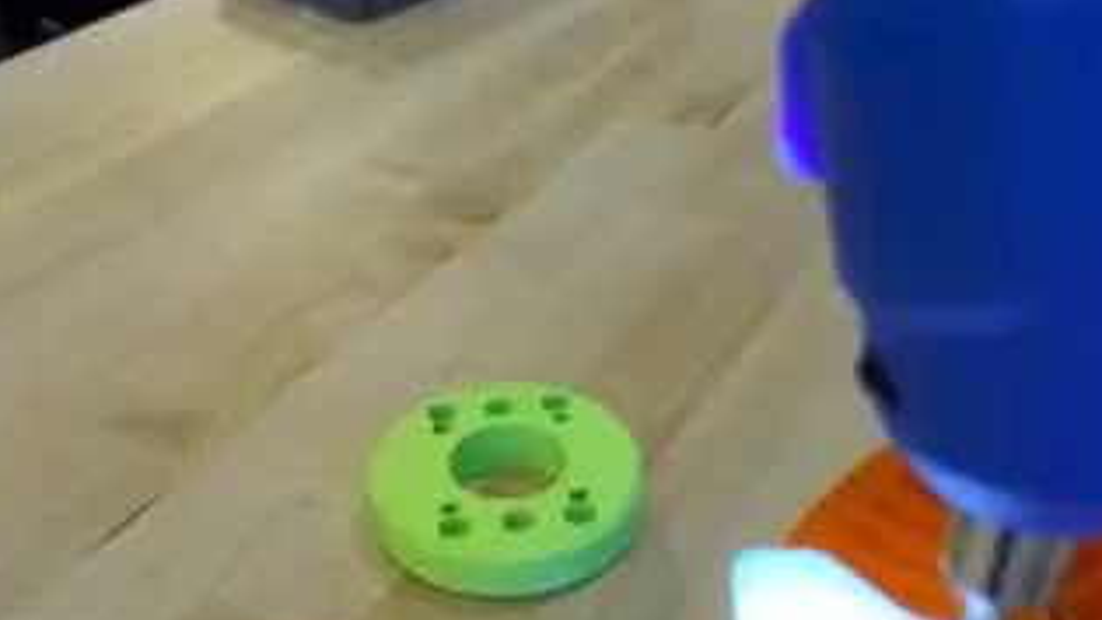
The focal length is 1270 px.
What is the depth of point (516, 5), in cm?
78.8
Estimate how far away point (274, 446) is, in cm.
44.7
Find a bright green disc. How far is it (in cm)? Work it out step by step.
Location: (502, 478)
Opposite edges: (369, 488), (641, 488)
Span in the image = 641 - 369 = 272 px
True span ≈ 8.7 cm
Distance from the camera = focal length × true span / span in the image = 1270 × 8.7 / 272 = 40.6 cm
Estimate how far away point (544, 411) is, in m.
0.44
